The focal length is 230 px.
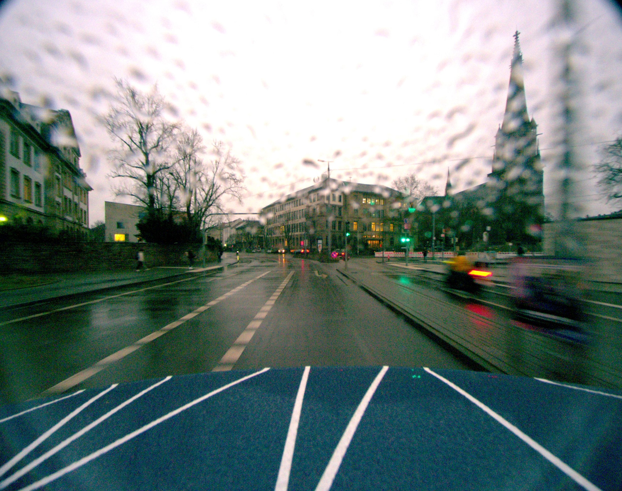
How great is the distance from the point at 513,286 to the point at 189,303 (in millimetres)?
8156

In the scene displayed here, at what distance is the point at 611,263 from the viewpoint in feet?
32.8

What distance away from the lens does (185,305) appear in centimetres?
740

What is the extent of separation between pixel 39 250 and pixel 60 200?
26.9 meters

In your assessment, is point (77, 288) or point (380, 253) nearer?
point (77, 288)

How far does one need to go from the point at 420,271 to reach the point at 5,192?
38.1 m

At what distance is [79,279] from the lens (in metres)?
13.2

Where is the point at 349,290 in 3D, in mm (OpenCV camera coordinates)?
(1552, 1818, 9239)

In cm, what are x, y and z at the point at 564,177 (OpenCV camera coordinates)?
(255, -68, 236)

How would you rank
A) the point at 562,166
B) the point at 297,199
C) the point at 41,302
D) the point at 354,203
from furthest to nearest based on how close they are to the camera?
the point at 297,199 → the point at 354,203 → the point at 41,302 → the point at 562,166

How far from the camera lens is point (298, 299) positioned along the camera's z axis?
25.8 ft

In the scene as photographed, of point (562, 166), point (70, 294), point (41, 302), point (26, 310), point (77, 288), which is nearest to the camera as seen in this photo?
point (562, 166)

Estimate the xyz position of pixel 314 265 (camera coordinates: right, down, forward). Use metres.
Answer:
(0.39, 2.07, 23.90)

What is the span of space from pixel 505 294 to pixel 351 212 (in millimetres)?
70677

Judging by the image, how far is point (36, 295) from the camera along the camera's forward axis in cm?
882

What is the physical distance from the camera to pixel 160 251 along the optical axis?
22.5 m

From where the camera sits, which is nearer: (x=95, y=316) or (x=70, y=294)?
(x=95, y=316)

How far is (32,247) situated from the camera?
49.3 feet

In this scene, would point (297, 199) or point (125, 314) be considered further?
point (297, 199)

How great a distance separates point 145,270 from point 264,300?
1503 centimetres

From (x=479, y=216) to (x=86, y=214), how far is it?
9297 cm

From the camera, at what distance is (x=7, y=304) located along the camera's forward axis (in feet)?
24.5

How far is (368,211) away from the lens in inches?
2950
